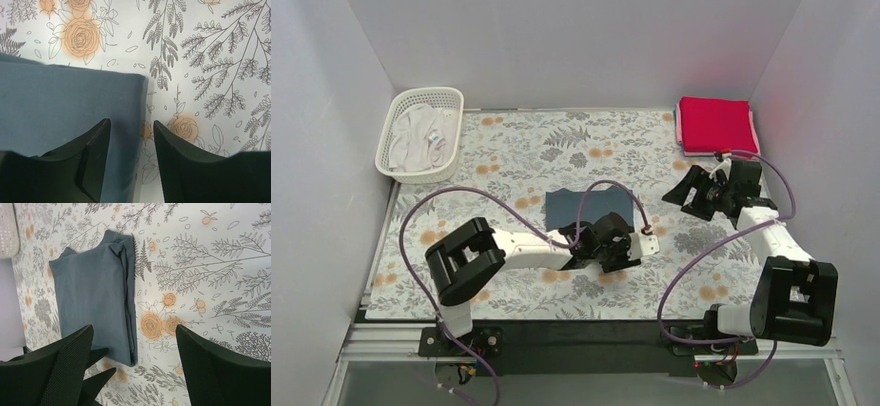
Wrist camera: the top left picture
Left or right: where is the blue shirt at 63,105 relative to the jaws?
left
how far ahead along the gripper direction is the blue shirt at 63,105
28 mm forward.
